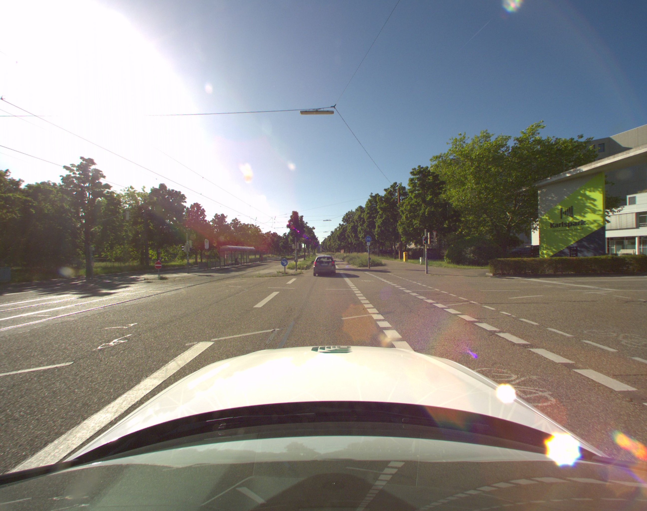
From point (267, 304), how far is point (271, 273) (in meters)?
13.4

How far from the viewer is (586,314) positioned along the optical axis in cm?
589

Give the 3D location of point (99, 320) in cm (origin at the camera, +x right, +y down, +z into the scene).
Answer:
(-592, 171, 628)

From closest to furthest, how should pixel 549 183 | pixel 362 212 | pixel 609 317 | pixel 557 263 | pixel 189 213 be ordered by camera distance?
1. pixel 609 317
2. pixel 557 263
3. pixel 549 183
4. pixel 189 213
5. pixel 362 212

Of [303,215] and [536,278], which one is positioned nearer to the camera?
[536,278]

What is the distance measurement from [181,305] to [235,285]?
15.7ft

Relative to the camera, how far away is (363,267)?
25.9m

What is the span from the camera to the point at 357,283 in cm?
1278

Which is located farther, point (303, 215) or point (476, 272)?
point (303, 215)

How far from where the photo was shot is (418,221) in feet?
81.9

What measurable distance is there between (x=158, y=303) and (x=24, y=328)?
2.95 metres

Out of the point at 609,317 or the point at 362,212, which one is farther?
the point at 362,212

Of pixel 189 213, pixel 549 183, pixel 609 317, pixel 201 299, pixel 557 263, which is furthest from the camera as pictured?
pixel 189 213

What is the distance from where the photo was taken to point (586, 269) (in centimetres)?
1553

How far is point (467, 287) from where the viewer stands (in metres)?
10.9

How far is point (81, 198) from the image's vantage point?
2725 cm

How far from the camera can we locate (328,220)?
4675 centimetres

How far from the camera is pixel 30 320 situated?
648 centimetres

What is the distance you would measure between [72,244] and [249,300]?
110ft

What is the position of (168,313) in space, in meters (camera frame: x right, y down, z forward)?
(-4.49, 1.65, 6.82)

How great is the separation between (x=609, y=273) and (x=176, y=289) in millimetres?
25529

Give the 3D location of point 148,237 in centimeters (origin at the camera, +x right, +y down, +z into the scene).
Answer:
(-2885, -256, 3897)

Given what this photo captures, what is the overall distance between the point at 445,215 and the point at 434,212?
1746 millimetres
